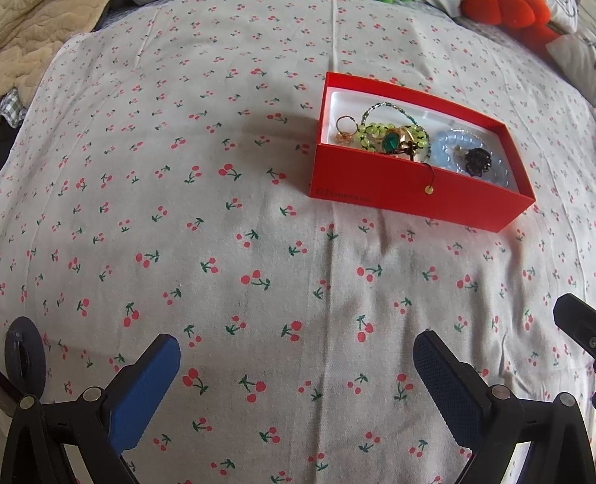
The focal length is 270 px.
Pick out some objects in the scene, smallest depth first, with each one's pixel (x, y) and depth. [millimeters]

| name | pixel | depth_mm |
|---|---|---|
| red box | [348, 175] | 175 |
| gold ring | [342, 137] | 181 |

